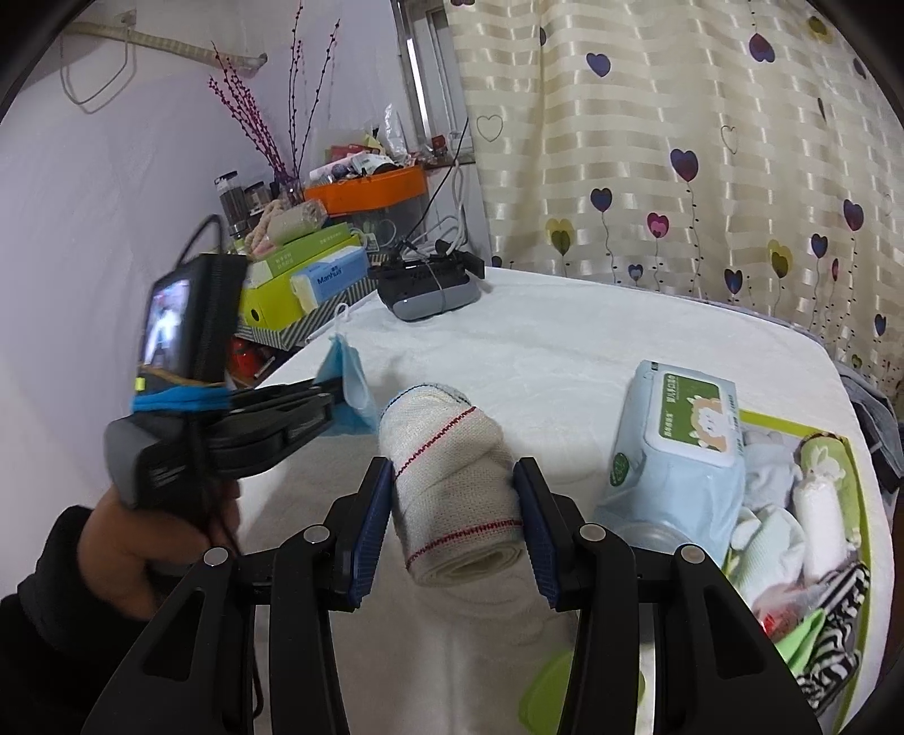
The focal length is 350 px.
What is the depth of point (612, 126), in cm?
44.4
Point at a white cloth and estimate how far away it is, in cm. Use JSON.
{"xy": [456, 514], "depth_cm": 9.8}
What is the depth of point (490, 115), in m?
0.469
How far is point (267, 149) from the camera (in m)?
0.744
